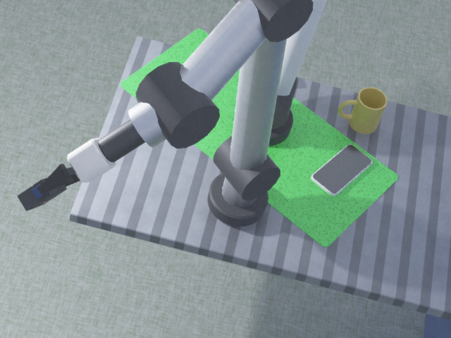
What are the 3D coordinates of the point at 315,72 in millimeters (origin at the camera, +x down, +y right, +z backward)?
(-311, 290, -3320)

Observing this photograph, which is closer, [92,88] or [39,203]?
[39,203]

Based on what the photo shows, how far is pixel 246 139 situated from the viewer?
1.913 metres

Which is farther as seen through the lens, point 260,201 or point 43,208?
point 43,208

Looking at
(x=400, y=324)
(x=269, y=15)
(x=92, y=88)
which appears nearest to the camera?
(x=269, y=15)

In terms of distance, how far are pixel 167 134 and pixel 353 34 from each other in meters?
1.974

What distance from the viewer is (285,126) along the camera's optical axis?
2.248 m

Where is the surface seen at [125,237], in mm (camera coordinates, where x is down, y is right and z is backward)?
(189, -275, -2830)

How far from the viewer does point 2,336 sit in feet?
8.513

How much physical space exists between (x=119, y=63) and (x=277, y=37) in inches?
64.02

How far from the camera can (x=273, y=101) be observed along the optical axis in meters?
1.831

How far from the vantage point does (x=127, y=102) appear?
2270 millimetres

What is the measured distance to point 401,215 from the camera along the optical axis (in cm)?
219.5

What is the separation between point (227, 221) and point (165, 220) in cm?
12.7

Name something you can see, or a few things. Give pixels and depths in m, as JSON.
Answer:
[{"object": "phone", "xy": [341, 170], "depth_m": 2.232}]

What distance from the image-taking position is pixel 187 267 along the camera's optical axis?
2.801 meters

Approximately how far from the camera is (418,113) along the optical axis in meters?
2.384

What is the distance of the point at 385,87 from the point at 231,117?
3.826 feet
